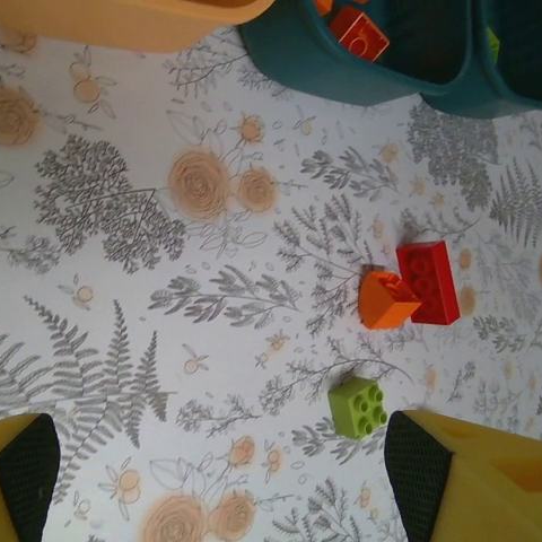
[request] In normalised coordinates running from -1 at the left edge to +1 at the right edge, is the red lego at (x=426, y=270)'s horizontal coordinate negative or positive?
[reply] positive
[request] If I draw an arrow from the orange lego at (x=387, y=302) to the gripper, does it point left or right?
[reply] left
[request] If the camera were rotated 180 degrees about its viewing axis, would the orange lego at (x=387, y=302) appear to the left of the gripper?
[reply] yes
